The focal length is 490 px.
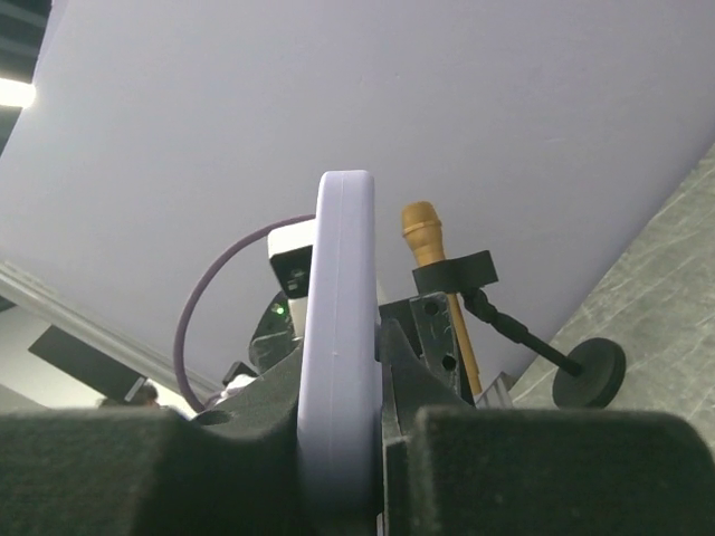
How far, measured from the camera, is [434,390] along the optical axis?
8.8 centimetres

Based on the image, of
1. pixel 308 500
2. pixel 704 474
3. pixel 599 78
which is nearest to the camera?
pixel 704 474

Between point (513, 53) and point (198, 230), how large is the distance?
0.54m

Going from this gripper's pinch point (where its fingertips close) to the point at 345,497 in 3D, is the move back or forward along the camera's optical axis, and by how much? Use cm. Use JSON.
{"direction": "back", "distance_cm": 7.2}

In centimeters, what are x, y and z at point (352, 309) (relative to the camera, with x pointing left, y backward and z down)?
(0.1, -9.3, 0.8)

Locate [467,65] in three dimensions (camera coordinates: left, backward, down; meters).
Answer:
(-0.155, -0.671, -0.285)

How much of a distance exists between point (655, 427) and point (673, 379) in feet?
1.80

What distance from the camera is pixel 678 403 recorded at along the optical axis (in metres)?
0.46

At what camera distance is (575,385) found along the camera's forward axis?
589 mm

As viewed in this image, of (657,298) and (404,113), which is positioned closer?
(657,298)

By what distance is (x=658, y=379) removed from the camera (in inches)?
19.55

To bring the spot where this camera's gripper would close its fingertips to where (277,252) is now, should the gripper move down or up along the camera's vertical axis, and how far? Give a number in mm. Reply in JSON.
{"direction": "up", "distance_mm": 27}

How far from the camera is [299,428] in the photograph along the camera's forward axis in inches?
3.07

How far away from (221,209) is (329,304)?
2.309 feet

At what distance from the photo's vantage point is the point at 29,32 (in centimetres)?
241.8

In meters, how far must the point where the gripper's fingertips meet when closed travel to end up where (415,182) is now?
0.60

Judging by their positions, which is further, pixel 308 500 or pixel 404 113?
pixel 404 113

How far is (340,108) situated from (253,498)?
0.70m

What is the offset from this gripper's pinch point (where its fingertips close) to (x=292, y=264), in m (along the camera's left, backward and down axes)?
(0.040, -0.140, -0.020)

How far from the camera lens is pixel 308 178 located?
2.412 ft

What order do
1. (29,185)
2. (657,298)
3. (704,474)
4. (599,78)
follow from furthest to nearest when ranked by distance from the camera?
(29,185) → (599,78) → (657,298) → (704,474)

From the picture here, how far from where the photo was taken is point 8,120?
2709 millimetres

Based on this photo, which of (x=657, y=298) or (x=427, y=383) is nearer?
(x=427, y=383)

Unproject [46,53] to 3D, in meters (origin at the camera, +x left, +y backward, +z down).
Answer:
(0.456, -0.723, -0.315)

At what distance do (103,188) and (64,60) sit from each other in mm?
188

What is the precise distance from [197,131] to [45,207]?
28.3 cm

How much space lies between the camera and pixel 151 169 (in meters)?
0.75
